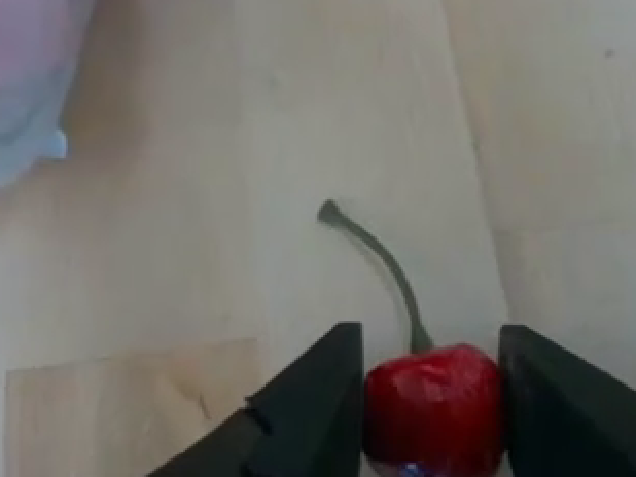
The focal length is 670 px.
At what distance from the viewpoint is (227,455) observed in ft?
0.21

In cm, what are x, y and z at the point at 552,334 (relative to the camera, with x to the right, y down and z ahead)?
(4.2, 1.7, 11.5)

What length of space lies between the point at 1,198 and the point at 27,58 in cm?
2.8

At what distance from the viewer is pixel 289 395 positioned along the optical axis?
7.8cm

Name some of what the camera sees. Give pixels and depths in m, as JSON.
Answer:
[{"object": "red cherry", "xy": [433, 420], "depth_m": 0.095}]

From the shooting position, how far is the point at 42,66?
123 millimetres

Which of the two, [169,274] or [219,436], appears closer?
[219,436]

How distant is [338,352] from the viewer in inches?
3.67

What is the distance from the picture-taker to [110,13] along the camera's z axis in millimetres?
141

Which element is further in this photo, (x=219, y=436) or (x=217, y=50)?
(x=217, y=50)

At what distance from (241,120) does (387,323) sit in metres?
0.05

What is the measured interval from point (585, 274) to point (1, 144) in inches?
4.27

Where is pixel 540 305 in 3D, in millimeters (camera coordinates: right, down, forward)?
(40, 12, 117)

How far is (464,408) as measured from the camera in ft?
0.31

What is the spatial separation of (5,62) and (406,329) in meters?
0.08

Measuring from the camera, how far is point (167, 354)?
0.12m

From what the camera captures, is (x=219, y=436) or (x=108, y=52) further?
(x=108, y=52)

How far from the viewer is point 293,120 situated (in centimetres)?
13.1
